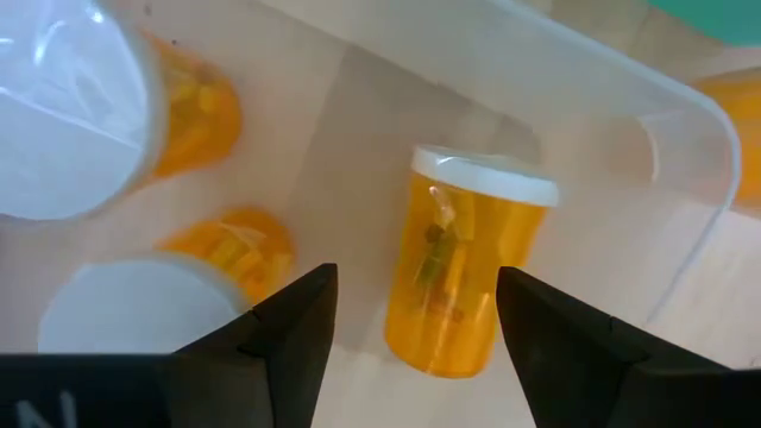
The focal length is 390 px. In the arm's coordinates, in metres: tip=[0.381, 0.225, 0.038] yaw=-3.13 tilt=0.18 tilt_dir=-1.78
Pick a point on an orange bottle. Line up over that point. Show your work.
Orange bottle: pixel (458, 268)
Spot straight below the gripper: (418, 280)
Error right in the image ≈ 0.011 m
Error up in the image ≈ 0.004 m
Image right, in the arm's axes = (cos(yaw), sin(yaw)) = (cos(-3.13), sin(-3.13)) = (-1.000, -0.012)
Image up, in the arm's axes = (-sin(yaw), cos(yaw)) = (0.012, -1.000)
Move = error right * image right + error up * image up = 0.011 * (-1.000, -0.012) + 0.004 * (0.012, -1.000) = (-0.011, -0.004) m
Target = tip + move = (0.381, 0.225) + (-0.011, -0.004) = (0.370, 0.221) m
Length of the move = sqrt((-0.011)^2 + (-0.004)^2) = 0.012 m
Lined up before moving (within 0.02 m)? 0.012 < 0.02, so yes
